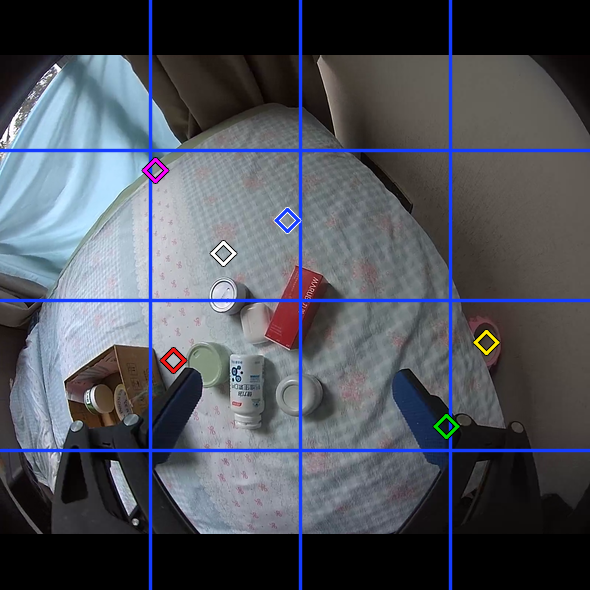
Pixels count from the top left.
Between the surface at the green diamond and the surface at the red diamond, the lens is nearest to the surface at the green diamond.
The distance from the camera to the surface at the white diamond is 37.0 cm.
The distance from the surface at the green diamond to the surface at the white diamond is 38.3 cm.
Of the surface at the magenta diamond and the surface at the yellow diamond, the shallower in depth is the surface at the yellow diamond.
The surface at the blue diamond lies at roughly 35.1 cm from the camera.
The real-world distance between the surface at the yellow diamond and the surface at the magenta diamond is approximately 95.4 cm.
